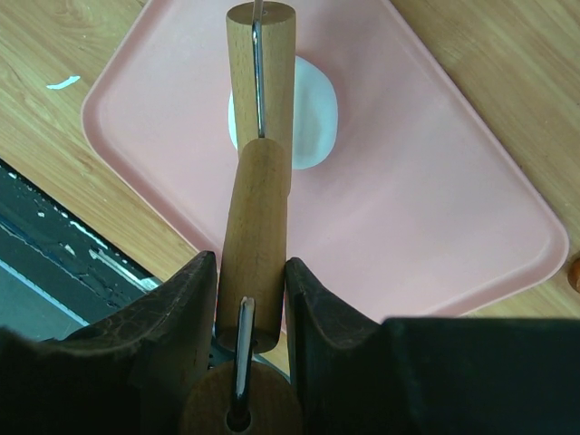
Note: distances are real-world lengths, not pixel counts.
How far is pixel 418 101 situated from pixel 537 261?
0.469 ft

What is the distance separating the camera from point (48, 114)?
301 millimetres

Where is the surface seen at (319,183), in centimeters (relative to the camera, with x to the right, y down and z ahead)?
(2.1, -2.4, 28.2)

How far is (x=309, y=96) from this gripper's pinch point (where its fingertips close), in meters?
0.137

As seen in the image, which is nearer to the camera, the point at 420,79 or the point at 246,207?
the point at 246,207

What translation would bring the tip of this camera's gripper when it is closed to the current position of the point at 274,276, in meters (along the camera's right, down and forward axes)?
(0.010, 0.003, -0.019)

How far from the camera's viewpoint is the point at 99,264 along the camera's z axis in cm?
37.6

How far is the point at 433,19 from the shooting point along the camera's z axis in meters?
0.220

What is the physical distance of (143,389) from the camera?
0.068m

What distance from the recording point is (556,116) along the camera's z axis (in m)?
0.233

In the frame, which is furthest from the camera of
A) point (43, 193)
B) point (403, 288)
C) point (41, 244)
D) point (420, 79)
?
point (41, 244)

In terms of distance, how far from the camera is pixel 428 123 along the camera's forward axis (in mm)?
248

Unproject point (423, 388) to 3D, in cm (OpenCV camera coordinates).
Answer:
(1.1, 1.4, 3.3)

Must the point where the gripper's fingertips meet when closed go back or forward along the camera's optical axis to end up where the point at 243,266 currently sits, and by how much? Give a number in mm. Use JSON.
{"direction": "back", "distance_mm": 21}

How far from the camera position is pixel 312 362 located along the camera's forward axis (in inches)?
3.04

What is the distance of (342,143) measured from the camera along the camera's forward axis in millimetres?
264

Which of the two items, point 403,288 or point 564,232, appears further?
point 403,288

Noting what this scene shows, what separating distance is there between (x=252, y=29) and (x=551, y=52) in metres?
0.171

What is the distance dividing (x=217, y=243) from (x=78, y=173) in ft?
0.444

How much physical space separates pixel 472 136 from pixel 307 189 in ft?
0.367

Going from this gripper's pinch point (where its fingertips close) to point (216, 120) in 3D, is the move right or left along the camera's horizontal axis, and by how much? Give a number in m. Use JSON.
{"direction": "left", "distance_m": 0.037}

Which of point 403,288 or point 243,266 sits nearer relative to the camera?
point 243,266

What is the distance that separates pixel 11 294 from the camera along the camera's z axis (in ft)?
1.410

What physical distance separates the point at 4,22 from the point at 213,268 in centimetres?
27.6

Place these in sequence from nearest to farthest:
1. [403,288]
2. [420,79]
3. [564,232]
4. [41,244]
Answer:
[420,79]
[564,232]
[403,288]
[41,244]

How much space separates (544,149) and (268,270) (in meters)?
0.206

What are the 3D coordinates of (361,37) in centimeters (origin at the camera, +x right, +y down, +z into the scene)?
(4.2, -10.6, 23.1)
